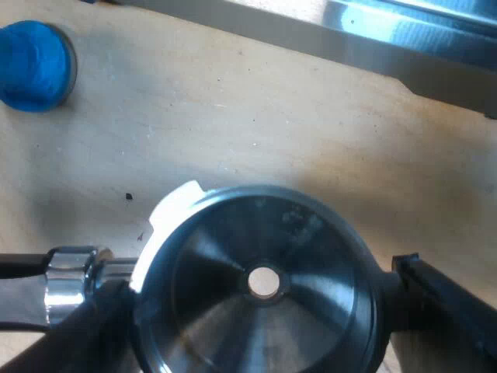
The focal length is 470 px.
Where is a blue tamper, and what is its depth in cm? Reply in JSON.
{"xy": [31, 66], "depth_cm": 25.3}
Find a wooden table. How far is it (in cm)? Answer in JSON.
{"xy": [233, 116], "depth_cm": 25.5}
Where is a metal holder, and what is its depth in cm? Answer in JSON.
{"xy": [311, 233], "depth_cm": 12.7}
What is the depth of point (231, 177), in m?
0.256
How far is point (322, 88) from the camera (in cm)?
24.4
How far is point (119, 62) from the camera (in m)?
0.267
